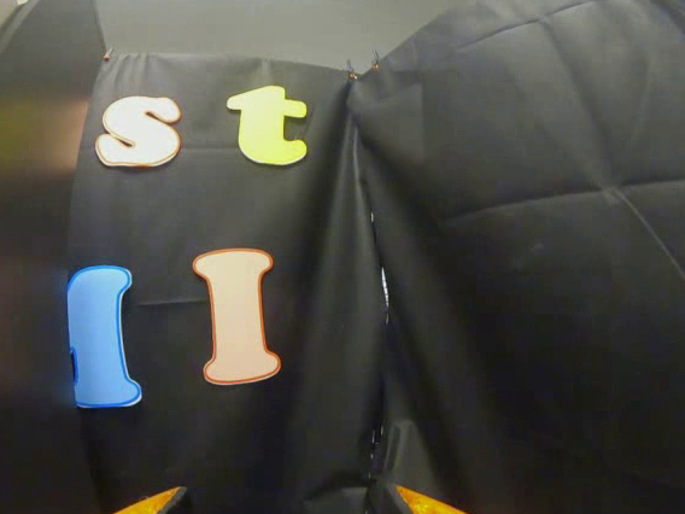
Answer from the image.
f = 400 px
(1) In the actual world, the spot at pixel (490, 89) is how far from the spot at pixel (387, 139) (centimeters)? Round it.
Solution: 32 cm
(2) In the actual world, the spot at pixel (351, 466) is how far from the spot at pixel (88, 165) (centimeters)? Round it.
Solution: 95 cm
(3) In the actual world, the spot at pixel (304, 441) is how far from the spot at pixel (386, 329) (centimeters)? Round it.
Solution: 34 cm
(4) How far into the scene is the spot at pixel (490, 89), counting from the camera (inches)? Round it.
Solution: 22 in
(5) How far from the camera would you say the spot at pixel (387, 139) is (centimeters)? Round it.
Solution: 84 cm
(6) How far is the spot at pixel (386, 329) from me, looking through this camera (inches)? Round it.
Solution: 33 in
